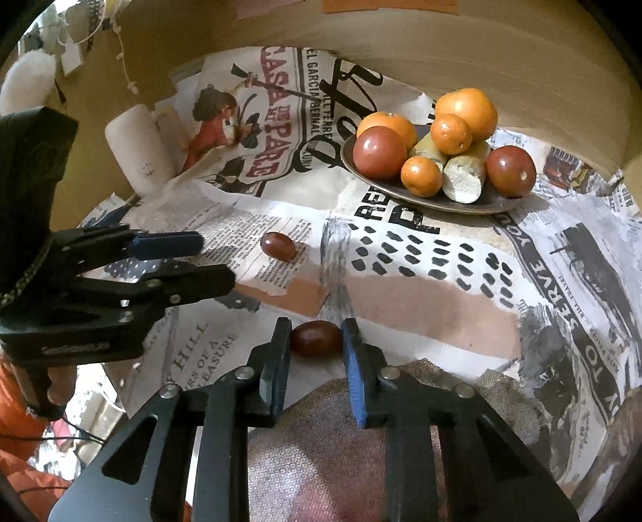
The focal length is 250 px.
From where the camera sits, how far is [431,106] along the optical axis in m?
0.267

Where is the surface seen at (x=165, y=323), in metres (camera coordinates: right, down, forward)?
(-0.098, 0.038, 0.139)

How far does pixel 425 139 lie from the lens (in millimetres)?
204

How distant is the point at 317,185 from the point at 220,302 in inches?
5.73

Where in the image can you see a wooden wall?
(441, 52)

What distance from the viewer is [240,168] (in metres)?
0.285

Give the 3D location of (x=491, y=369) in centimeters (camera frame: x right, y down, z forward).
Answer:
(9.1, 5.3, 9.5)

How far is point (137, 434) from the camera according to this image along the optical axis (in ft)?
0.152

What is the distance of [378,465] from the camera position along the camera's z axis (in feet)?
0.258

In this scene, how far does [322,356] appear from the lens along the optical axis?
0.115m

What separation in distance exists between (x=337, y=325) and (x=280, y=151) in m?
0.248

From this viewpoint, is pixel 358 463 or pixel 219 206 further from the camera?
pixel 219 206

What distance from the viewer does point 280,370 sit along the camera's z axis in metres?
0.084

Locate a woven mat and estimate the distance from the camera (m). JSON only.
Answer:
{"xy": [321, 441], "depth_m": 0.090}

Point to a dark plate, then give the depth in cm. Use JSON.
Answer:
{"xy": [494, 202], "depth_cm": 16.5}

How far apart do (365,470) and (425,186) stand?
0.186m

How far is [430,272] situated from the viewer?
0.146 meters

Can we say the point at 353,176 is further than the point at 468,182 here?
Yes

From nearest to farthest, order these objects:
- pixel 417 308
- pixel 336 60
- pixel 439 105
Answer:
pixel 417 308
pixel 439 105
pixel 336 60

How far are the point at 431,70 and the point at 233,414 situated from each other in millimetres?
424

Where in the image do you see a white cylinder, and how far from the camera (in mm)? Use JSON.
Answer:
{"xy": [139, 148], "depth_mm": 270}
